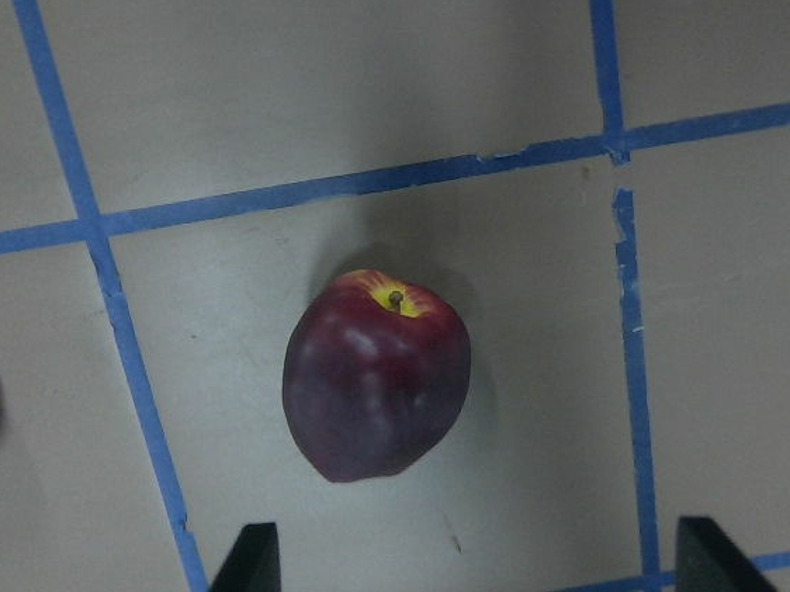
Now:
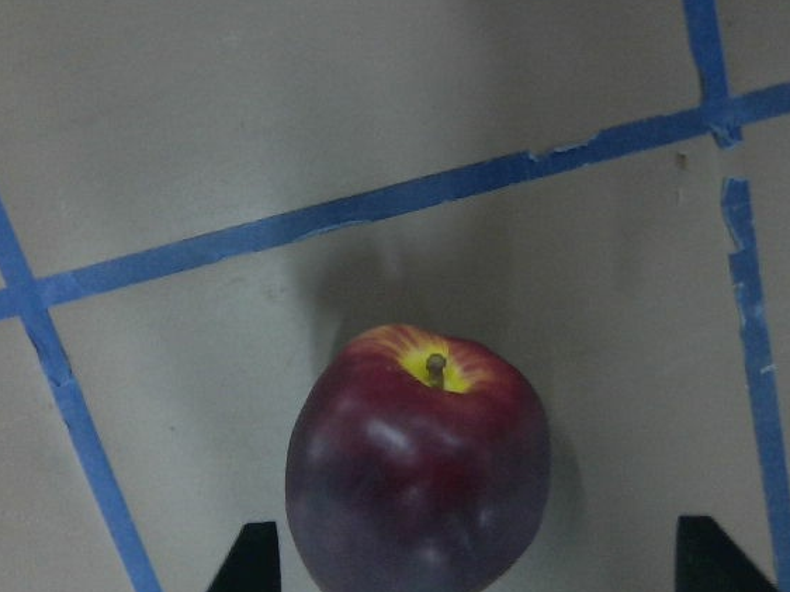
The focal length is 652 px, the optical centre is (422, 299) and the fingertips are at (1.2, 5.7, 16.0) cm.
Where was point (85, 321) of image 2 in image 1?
[135, 249]
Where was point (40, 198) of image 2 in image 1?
[110, 154]
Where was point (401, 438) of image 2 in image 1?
[368, 340]
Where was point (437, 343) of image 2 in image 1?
[398, 285]
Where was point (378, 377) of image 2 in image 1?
[355, 301]
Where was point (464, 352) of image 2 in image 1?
[416, 292]
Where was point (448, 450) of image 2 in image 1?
[400, 352]
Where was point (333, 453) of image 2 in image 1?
[320, 347]
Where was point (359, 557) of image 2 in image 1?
[331, 422]
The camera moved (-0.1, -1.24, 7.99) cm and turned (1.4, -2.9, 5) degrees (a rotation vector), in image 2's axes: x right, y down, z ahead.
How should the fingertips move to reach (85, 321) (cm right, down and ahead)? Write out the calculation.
Match in image 1: (135, 249)
Lens distortion: small
With the camera's turn undone = (135, 249) rotated by (-1.4, 2.9, -5) degrees = (171, 289)
Disparity in x = 171 - 85 = 86 px
Pixels from centre = 171 - 422 = -251 px
Depth = (focal length * move right - pixels from centre * move ahead) / disparity = (652 * (-0.1) - (-251) * 7.99) / 86 = (-65.2 - (-2005.49)) / 86 = 1940.29 / 86 = 22.6 cm
Right of the camera = (x - centre x) * depth / focal length = (85 - 422) * 22.6 / 652 = -11.7 cm
Down from the camera = (y - centre y) * depth / focal length = (321 - 299) * 22.6 / 652 = 0.8 cm
Offset = (right, down, depth) - fingertips = (-11.7, 0.8, 22.6) - (1.2, 5.7, 16.0) = (-12.9, -4.9, 6.6) cm
Is that point where the fingertips would close? no
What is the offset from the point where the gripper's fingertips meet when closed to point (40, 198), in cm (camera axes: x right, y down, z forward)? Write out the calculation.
Match in image 1: (110, 154)
Lens distortion: small
With the camera's turn undone = (110, 154) rotated by (-1.4, 2.9, -5) degrees = (141, 199)
Disparity in x = 141 - 40 = 101 px
Pixels from centre = 141 - 422 = -281 px
Depth = (focal length * move right - pixels from centre * move ahead) / disparity = (652 * (-0.1) - (-281) * 7.99) / 101 = (-65.2 - (-2245.19)) / 101 = 2179.99 / 101 = 21.6 cm
Right of the camera = (x - centre x) * depth / focal length = (40 - 422) * 21.6 / 652 = -12.7 cm
Down from the camera = (y - centre y) * depth / focal length = (198 - 299) * 21.6 / 652 = -3.3 cm
Offset = (right, down, depth) - fingertips = (-12.7, -3.3, 21.6) - (1.2, 5.7, 16.0) = (-13.9, -9.0, 5.6) cm
Is that point where the fingertips would close? no
